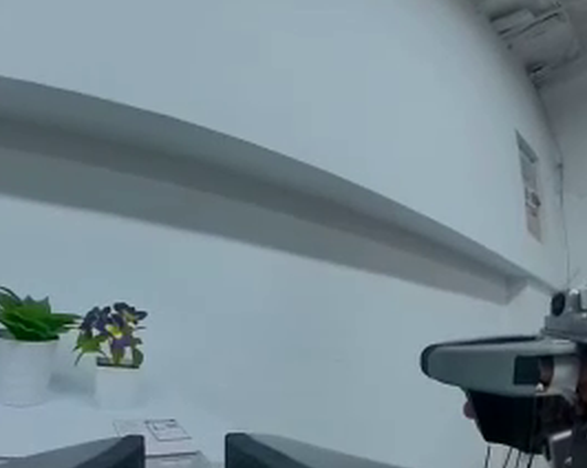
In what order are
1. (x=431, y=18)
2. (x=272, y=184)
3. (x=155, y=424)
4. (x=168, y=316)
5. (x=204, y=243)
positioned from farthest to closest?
(x=431, y=18), (x=272, y=184), (x=204, y=243), (x=168, y=316), (x=155, y=424)

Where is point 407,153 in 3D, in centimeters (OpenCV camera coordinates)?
(32.5, -22.8, 97.4)

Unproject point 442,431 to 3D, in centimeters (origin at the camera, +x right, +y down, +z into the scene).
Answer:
(68.3, 81.0, 130.3)

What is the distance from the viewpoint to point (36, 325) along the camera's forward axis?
0.341 m

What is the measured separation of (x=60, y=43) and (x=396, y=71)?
91.9cm

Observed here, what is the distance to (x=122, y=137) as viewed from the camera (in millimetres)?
604

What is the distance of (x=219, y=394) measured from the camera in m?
0.686

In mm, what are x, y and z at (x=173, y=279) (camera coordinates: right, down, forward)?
(-248, 93, 658)

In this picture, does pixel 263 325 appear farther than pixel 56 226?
Yes

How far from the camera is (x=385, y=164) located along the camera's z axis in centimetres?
89.5

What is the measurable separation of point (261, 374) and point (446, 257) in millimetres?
969

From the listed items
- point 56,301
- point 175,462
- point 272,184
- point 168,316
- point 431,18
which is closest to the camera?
point 175,462

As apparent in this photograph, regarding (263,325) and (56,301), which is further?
(263,325)

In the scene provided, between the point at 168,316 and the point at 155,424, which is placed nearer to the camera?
the point at 155,424

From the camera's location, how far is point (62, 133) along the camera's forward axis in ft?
1.805

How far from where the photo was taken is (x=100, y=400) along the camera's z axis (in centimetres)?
37.5

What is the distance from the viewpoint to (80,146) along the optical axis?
571 mm

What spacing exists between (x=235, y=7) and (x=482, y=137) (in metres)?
1.161

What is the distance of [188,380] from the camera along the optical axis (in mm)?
645

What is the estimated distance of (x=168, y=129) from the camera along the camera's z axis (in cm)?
58.3

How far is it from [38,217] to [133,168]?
22.0 centimetres

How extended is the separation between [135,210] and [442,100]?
43.91 inches
